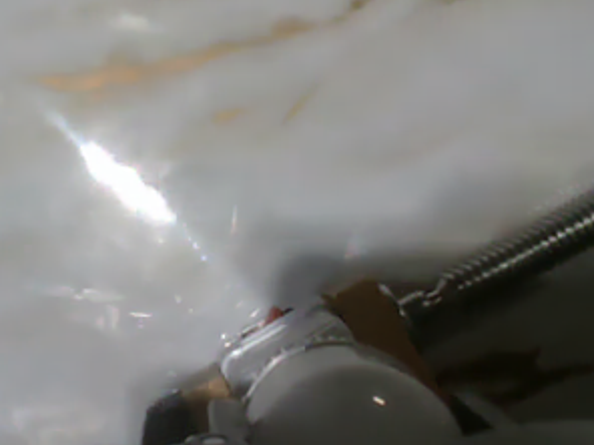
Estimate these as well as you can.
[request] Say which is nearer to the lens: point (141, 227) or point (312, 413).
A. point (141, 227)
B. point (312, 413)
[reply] B.
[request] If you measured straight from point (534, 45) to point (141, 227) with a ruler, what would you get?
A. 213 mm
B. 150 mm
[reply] B.
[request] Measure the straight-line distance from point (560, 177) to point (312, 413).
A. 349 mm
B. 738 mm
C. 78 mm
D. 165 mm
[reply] D.
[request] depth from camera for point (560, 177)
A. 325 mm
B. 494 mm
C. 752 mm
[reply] A.
